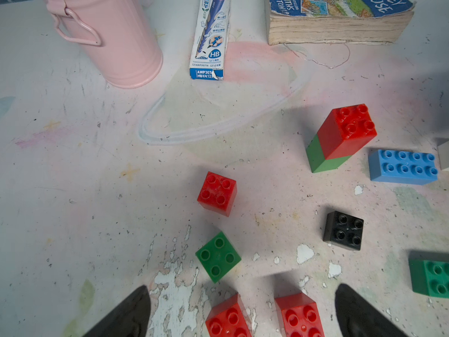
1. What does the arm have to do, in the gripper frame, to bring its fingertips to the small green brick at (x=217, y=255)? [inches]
In the end effector's own frame, reaching the small green brick at (x=217, y=255) takes a move of 0.9 inches left, 2.0 inches down and 2.6 inches forward.
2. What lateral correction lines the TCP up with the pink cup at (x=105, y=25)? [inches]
Just about 5.8 inches left.
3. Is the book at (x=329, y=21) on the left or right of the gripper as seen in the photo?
My answer: right.
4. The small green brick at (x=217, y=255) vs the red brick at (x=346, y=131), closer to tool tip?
Looks like the small green brick.
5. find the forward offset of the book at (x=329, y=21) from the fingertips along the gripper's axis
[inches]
10.6 inches more.
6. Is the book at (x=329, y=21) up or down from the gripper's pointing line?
In the gripper's own frame, pointing straight at the book at (x=329, y=21) requires the gripper to move up.
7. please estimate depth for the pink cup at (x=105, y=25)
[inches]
The camera is 8.0 inches from the pink cup at (x=105, y=25).
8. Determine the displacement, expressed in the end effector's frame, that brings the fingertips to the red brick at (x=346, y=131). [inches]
The TCP reaches the red brick at (x=346, y=131) after a tool-frame translation of 3.6 inches right, 1.9 inches up and 4.0 inches forward.
